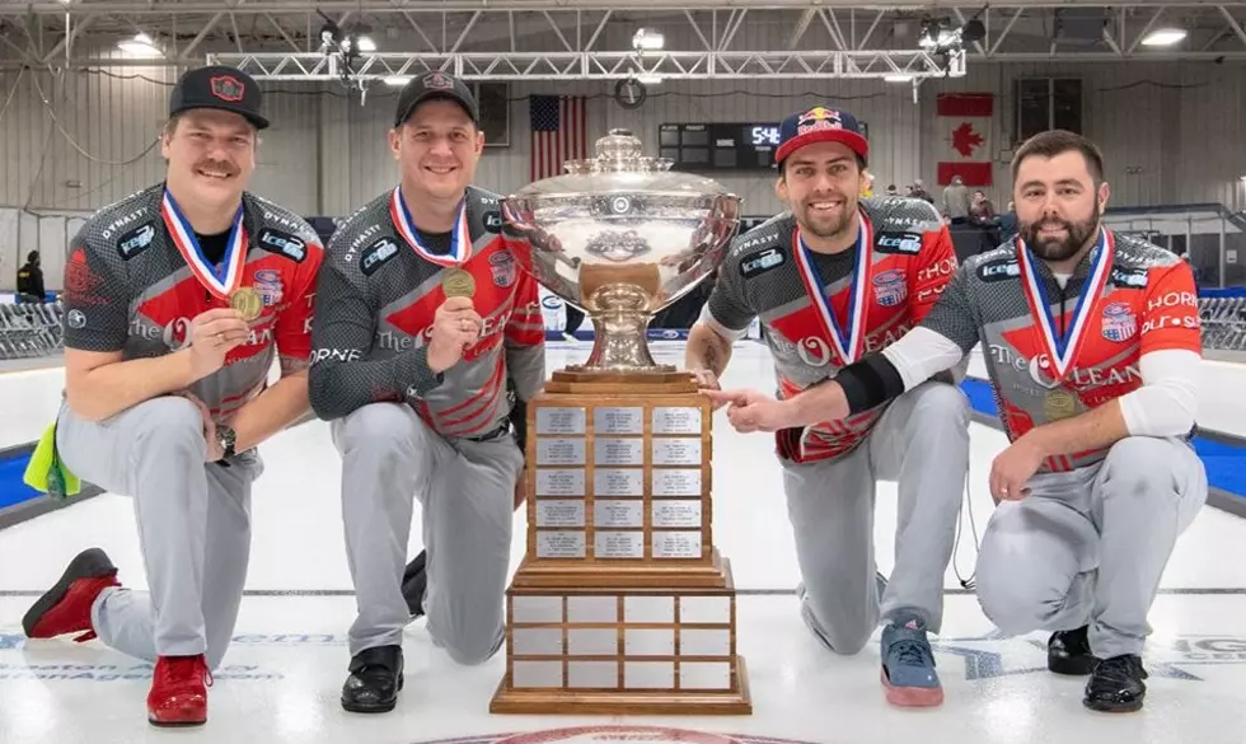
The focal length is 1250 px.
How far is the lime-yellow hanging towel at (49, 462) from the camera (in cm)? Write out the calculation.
Opposite edges: (50, 423), (79, 492)
True size ≈ 15.8 cm
Size in the image = √((79 − 50)² + (492 − 423)²) = 75 px
Distance from the camera = focal length × true size / size in the image = 1250 × 15.8 / 75 = 263.3 cm
